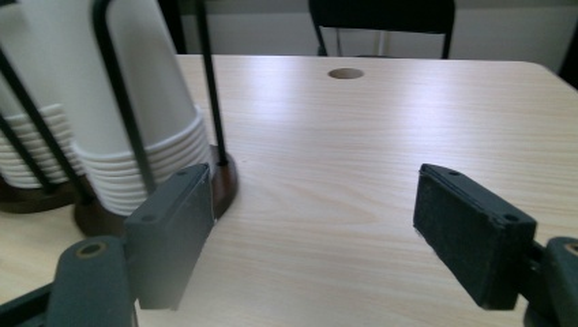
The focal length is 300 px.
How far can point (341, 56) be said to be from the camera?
145.8 centimetres

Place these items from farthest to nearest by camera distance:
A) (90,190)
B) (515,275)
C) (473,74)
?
(473,74)
(90,190)
(515,275)

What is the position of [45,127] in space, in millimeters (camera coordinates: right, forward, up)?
(-134, 162, 20)

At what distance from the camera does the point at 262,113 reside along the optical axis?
31.4cm

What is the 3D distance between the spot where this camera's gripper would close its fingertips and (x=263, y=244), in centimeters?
7.2

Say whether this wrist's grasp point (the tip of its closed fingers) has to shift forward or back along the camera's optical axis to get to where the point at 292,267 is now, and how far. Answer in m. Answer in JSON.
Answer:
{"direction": "forward", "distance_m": 0.041}

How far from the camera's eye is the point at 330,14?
92.6 cm

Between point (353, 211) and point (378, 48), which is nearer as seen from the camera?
point (353, 211)

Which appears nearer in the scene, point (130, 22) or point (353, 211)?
point (130, 22)

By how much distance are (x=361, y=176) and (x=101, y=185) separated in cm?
16.6

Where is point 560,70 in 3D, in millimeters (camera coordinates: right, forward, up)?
(928, 1004, 317)

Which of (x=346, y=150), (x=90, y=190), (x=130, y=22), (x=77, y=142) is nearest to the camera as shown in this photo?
(x=130, y=22)

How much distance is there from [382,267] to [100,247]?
0.129 meters

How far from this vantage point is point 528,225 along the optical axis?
0.062 m

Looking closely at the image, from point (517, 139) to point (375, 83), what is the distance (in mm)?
169

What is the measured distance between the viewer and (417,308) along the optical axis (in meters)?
0.132

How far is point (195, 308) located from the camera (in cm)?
13.8

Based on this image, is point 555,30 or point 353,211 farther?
point 555,30

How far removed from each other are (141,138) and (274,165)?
0.110 metres

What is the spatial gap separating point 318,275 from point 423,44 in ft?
4.807

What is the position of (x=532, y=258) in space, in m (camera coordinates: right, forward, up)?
(0.052, 0.063, -0.020)

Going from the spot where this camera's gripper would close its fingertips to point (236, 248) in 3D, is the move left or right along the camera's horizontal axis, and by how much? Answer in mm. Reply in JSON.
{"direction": "left", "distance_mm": 38}

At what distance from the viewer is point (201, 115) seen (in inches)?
7.27

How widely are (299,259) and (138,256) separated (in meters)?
0.105

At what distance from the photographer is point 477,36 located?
126.0cm

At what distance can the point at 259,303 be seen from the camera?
0.139 metres

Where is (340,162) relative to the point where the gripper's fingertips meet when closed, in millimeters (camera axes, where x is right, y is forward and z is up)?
(31, 118, 7)
